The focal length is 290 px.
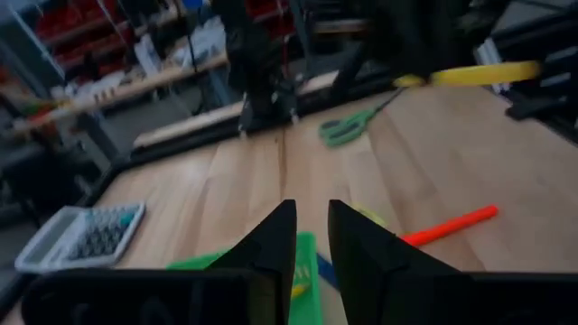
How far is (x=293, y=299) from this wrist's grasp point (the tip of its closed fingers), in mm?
191

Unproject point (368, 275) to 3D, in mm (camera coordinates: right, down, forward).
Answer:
(18, 26, 68)

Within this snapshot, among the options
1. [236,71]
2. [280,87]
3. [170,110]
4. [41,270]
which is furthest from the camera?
[170,110]

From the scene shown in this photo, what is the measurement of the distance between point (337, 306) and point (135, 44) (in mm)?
2171

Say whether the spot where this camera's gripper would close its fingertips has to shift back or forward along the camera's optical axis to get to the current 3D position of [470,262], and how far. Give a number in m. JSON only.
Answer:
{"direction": "forward", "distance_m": 0.135}

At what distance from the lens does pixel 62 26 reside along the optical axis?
3.754m

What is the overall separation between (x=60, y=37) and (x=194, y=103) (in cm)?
214.0

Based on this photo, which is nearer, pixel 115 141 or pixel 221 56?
pixel 221 56

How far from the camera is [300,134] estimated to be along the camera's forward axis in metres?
0.513

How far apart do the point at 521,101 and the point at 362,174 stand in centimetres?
23.6

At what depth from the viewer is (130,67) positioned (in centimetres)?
224.4

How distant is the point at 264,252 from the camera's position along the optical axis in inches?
2.60

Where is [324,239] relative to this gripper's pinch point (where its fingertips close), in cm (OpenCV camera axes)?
(2.6, 6.1, 20.3)

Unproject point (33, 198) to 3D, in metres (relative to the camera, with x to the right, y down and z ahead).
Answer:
(-1.692, 0.218, 1.904)

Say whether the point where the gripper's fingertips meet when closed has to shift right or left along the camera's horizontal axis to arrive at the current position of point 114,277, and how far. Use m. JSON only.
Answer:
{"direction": "left", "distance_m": 0.031}

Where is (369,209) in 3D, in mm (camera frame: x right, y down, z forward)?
(88, 50, 326)

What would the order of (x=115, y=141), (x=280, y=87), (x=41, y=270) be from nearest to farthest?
(x=41, y=270) → (x=280, y=87) → (x=115, y=141)

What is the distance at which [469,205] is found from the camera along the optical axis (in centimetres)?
28.9

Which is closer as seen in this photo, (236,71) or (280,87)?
(236,71)

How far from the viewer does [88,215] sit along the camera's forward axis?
1.561ft

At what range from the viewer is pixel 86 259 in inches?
15.64

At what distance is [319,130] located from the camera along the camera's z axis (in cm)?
49.2

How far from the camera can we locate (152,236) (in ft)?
1.375

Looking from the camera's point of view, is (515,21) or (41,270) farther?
(515,21)

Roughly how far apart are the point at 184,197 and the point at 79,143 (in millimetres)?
4100

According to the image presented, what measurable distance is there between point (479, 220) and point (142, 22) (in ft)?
15.505

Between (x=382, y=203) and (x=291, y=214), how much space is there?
0.853 feet
